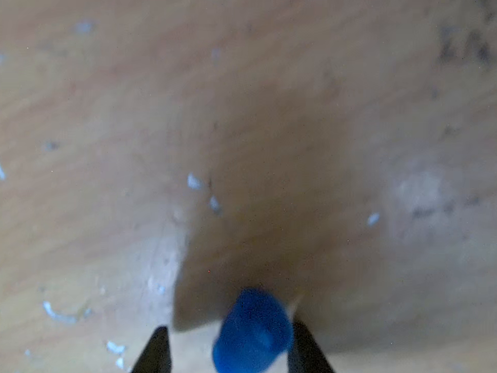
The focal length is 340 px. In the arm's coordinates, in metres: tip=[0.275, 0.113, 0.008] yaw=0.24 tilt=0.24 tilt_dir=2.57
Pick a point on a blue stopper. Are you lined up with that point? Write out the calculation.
Blue stopper: pixel (250, 336)
Where the gripper would land: (223, 344)
Offset right in the image ~ 0.008 m
Offset up in the image ~ 0.017 m
Image right, in the arm's axes = (cos(yaw), sin(yaw)) = (cos(0.24), sin(0.24)) = (0.971, 0.238)
Image up, in the arm's axes = (-sin(yaw), cos(yaw)) = (-0.238, 0.971)
Move = offset right * image right + offset up * image up = 0.008 * (0.971, 0.238) + 0.017 * (-0.238, 0.971) = (0.004, 0.018) m
New position = tip + move = (0.275, 0.113) + (0.004, 0.018) = (0.279, 0.131) m
Length of the move = sqrt(0.004**2 + 0.018**2) = 0.018 m
Lined up (within 0.02 m)? 0.018 < 0.02, so yes
